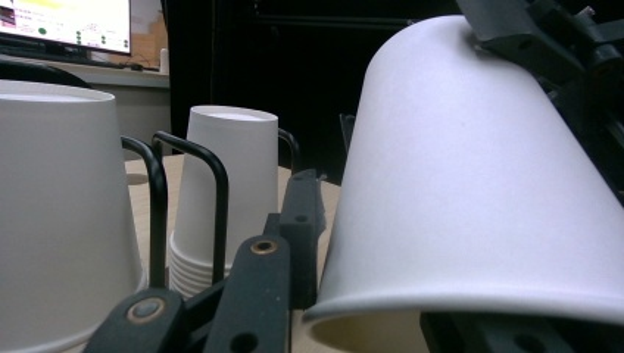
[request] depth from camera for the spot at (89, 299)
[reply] ~12.6 centimetres
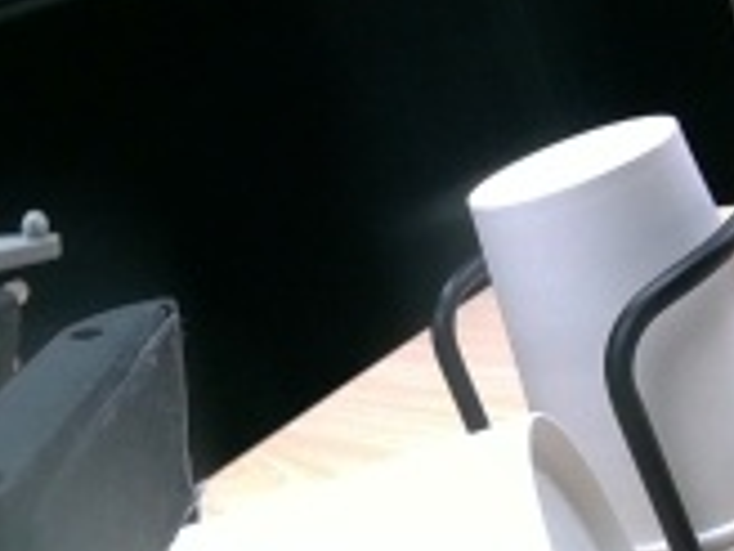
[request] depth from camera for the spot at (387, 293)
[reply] ~153.3 centimetres
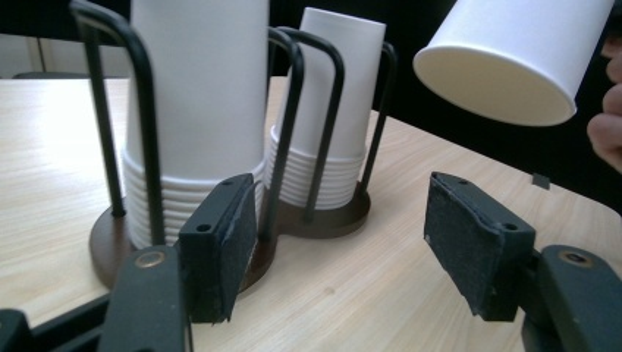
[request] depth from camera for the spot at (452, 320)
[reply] ~18.6 centimetres
